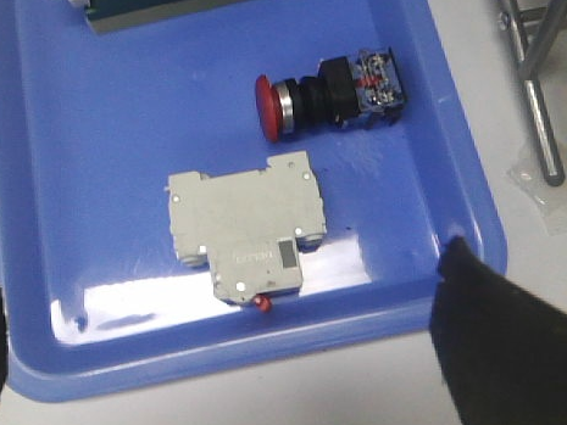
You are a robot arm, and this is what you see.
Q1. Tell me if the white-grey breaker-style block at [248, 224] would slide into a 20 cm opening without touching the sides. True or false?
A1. True

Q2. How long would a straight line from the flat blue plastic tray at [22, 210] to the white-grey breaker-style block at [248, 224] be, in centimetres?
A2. 13 cm

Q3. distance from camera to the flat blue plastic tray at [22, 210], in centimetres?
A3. I'd estimate 34 cm.

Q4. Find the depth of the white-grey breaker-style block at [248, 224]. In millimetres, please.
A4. I'd say 297 mm.

